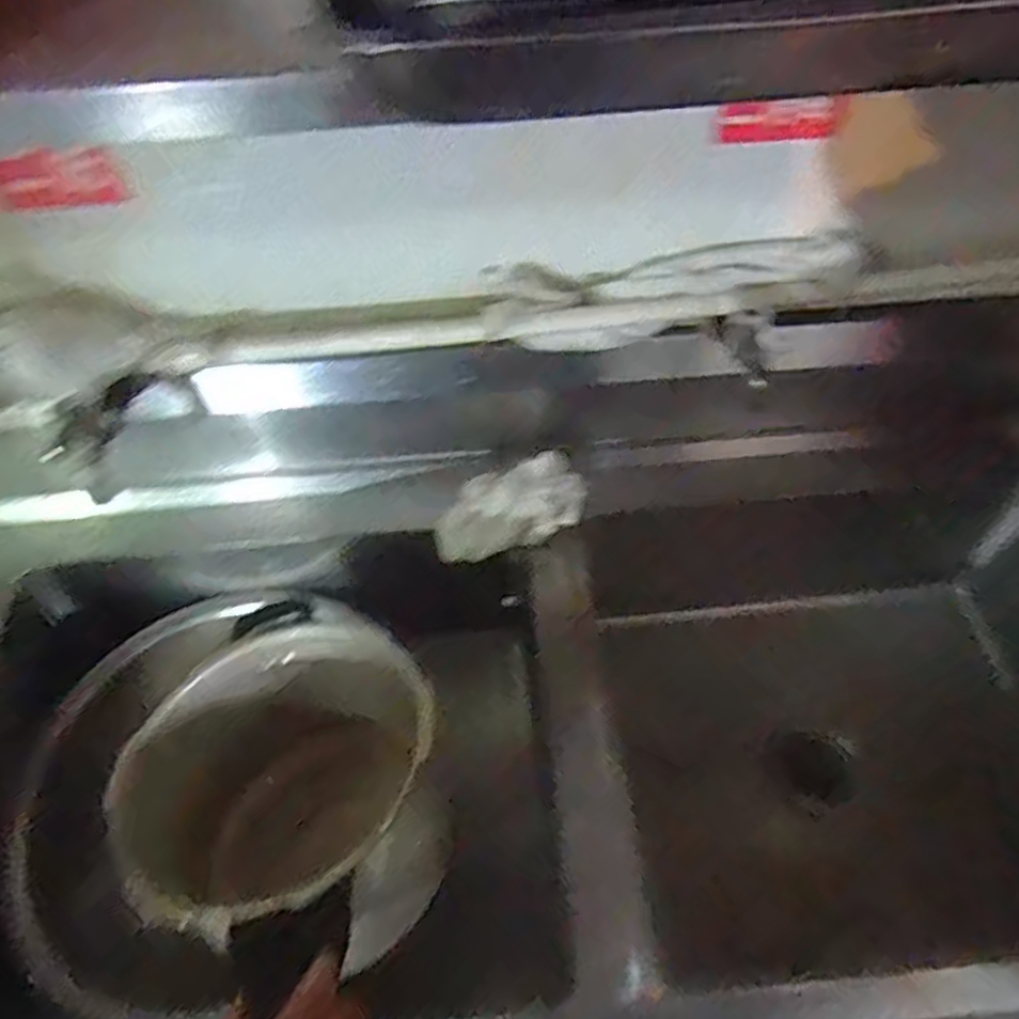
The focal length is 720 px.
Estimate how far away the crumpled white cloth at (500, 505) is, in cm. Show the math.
Endpoints: (433, 540), (586, 484)
True size: about 15.7 cm
Size in the image = sqrt((586 - 433)^2 + (540 - 484)^2) = 163 px
Depth = focal length * true size / size in the image = 720 * 15.7 / 163 = 69.3 cm
